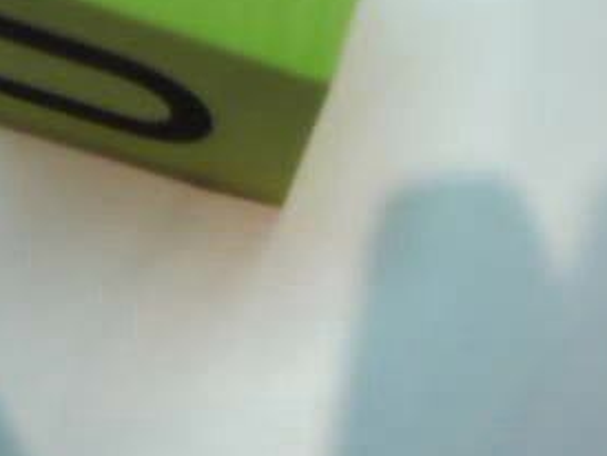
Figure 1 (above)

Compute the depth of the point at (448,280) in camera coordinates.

165mm.

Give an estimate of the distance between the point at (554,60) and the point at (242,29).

81mm.

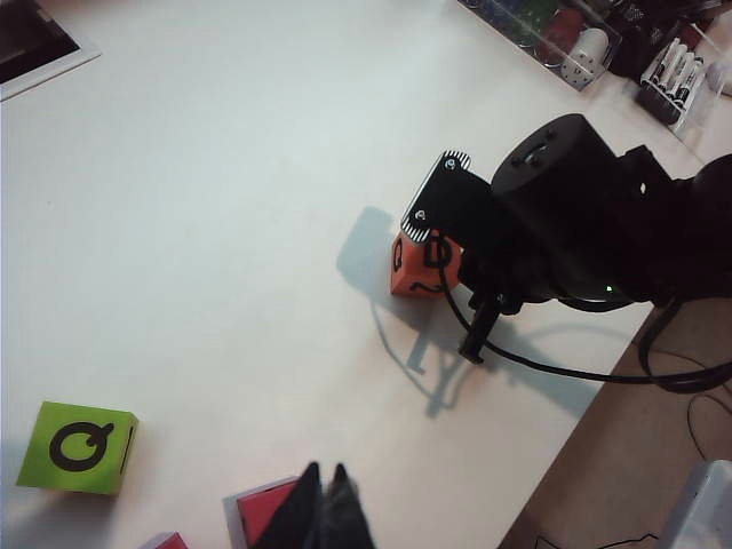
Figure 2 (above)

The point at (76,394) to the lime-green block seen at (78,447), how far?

65mm.

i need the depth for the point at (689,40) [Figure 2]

721mm.

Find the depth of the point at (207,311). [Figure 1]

158mm.

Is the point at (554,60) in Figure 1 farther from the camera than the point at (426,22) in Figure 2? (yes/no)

No.

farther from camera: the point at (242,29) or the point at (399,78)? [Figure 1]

The point at (399,78).

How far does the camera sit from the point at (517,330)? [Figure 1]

165mm.

